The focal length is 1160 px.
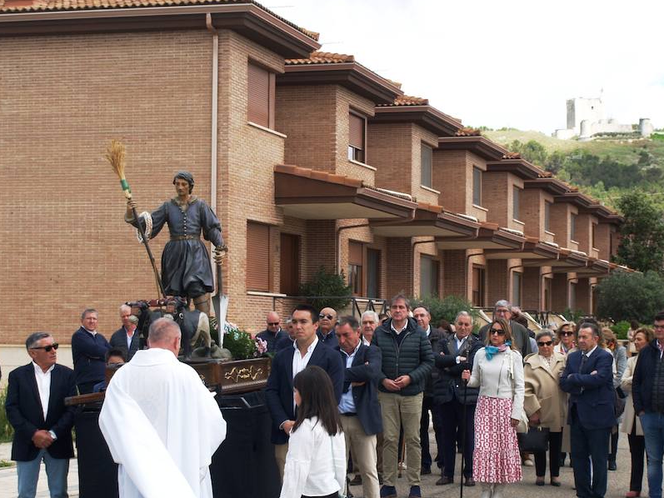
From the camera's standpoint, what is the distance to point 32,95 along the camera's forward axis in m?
26.6

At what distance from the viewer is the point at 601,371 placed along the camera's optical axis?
1181 cm

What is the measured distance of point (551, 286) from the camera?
51.9m

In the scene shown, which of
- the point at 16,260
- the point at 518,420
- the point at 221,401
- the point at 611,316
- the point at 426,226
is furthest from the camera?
the point at 611,316

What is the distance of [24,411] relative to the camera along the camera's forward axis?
373 inches

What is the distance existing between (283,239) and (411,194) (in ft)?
24.1

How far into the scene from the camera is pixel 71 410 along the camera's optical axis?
950cm

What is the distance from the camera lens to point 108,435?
707 cm

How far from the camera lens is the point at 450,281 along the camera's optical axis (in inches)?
1549

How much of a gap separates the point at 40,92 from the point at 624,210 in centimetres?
4118

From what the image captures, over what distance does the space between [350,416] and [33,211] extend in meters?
16.8

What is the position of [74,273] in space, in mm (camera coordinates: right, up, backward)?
(-5595, -550, -25850)

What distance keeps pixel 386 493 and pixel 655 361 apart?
11.0ft

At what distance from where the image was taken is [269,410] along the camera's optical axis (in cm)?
953

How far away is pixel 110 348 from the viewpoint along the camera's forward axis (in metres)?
11.7

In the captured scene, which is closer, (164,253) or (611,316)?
(164,253)

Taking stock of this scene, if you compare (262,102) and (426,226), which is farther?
(426,226)

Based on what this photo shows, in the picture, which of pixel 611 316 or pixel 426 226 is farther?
pixel 611 316

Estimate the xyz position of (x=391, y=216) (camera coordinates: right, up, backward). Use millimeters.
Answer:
(1491, 805, -29297)

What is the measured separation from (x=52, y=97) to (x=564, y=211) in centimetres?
2989

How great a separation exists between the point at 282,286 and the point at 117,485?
62.8 ft

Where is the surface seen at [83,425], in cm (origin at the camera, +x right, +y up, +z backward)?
(-199, -142, -944)

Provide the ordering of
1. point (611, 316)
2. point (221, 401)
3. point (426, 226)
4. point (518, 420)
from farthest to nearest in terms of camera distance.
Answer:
point (611, 316), point (426, 226), point (518, 420), point (221, 401)
